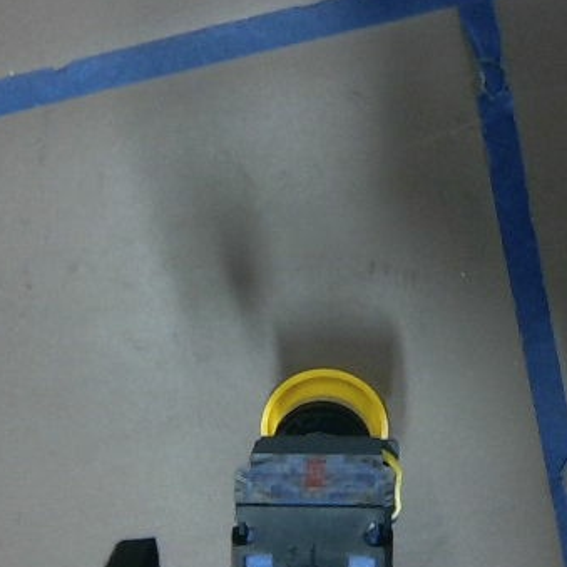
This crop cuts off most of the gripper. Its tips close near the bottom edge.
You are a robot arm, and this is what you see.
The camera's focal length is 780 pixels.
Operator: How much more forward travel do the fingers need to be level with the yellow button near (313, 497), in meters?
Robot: Still 0.014 m.
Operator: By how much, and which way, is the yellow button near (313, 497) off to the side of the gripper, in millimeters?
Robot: 16 mm to the left.
